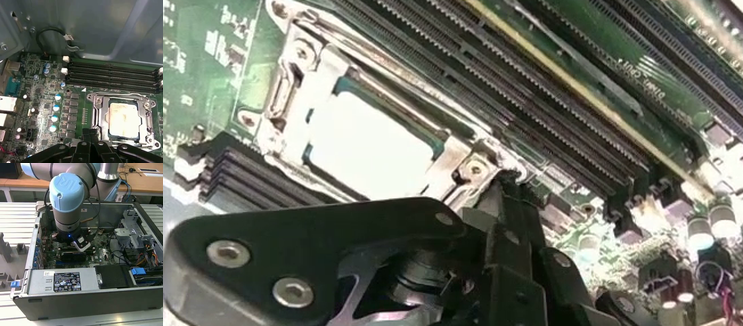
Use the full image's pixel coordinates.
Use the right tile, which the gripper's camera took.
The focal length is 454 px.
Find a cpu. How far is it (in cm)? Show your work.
Position in the image: (360, 144)
Edges: (324, 122), (417, 183)
Span in the image = sqrt((417 - 324)^2 + (183 - 122)^2) = 111 px
Actual span: about 4.0 cm
Depth = focal length * actual span / span in the image = 454 * 4.0 / 111 = 16.4 cm
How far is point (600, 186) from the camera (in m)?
0.16
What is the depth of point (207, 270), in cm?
6.6
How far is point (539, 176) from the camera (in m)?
0.17
